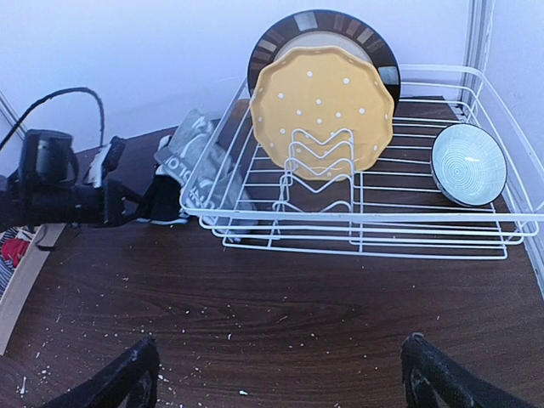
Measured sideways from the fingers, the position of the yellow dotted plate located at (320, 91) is 5.6 cm to the right.
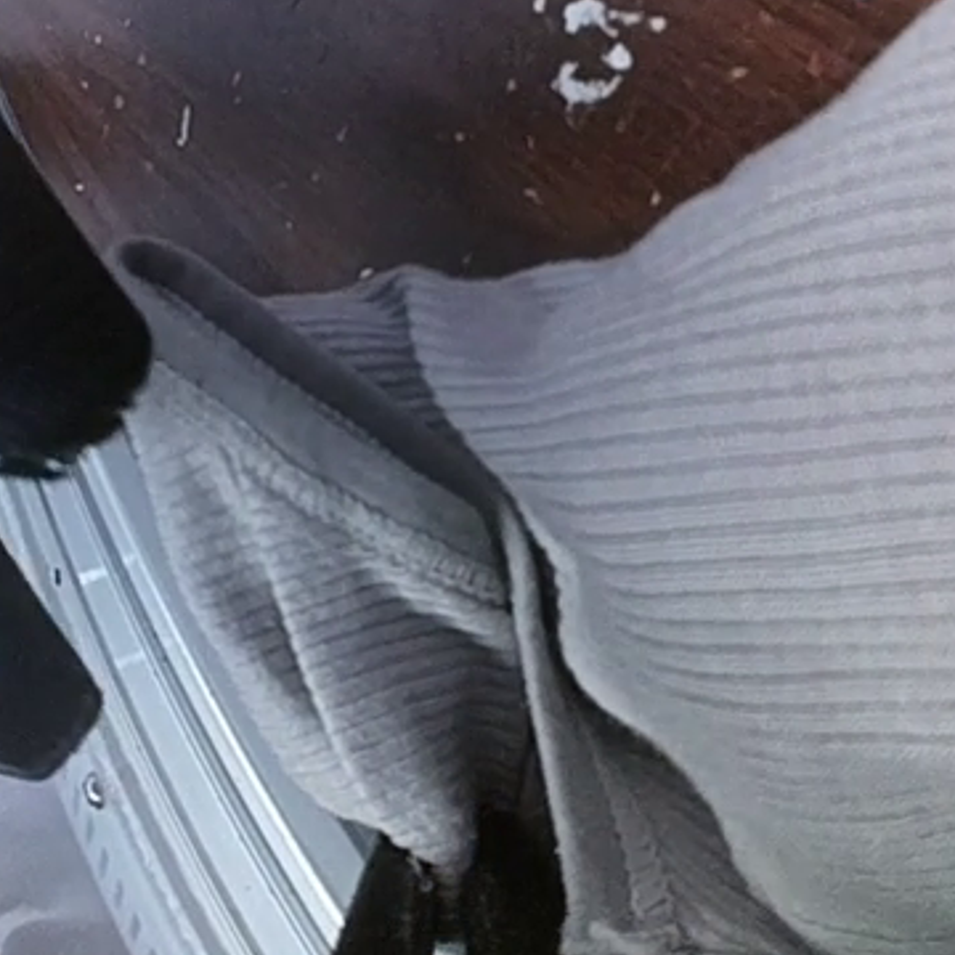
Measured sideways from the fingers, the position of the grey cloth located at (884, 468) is 3.0 cm to the right.
